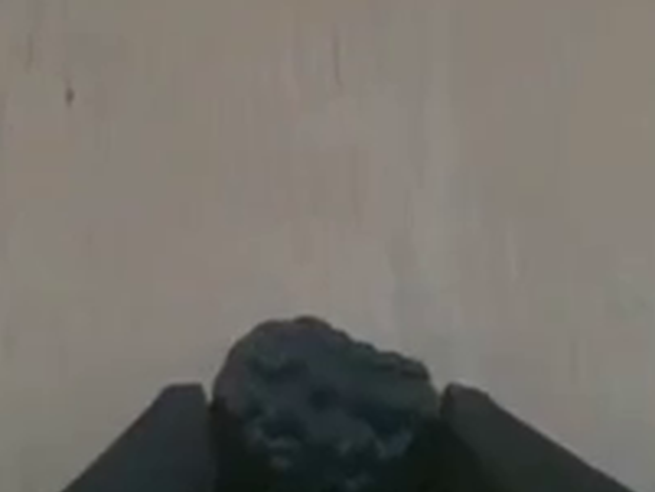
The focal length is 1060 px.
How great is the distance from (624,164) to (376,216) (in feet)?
0.100

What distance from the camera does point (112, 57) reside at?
0.417ft

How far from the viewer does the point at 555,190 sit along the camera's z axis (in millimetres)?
126

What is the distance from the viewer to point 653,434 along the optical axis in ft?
0.385

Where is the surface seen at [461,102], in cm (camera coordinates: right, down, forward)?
(1.6, -1.7, 12.9)

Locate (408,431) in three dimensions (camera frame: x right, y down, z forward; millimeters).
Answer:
(7, 16, 91)

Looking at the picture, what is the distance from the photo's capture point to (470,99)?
13.0cm

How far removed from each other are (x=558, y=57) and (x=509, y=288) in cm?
3.1

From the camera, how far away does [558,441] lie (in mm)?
116

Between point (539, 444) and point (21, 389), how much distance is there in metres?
0.055

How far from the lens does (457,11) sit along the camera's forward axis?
134 mm

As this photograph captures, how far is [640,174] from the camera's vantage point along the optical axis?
12.8cm

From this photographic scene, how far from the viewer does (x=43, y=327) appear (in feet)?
0.376

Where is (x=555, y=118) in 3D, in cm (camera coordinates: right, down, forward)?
(2.7, -1.5, 13.0)

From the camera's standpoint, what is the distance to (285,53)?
129 millimetres

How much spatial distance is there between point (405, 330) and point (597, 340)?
2.2 centimetres

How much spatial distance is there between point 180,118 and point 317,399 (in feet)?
0.156
